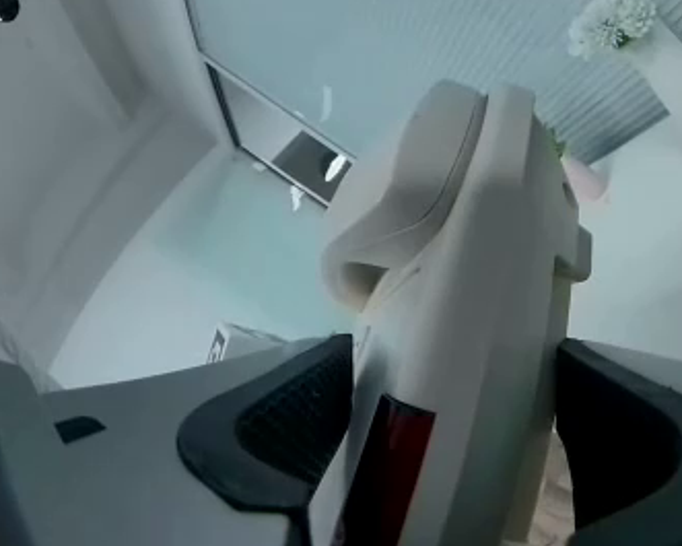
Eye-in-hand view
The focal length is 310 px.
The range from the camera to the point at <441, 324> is 7.9 centimetres.
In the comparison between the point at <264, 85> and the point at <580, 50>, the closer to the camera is the point at <580, 50>.
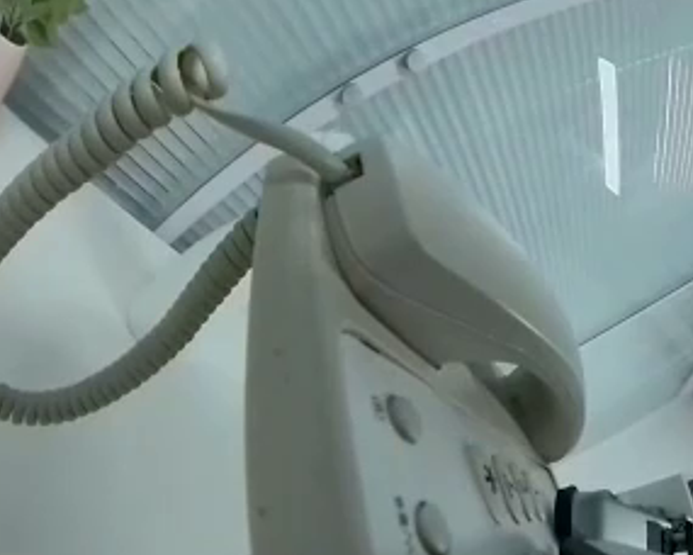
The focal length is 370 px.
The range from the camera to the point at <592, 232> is 79.2 centimetres.
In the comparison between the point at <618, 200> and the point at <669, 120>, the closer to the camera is the point at <669, 120>.
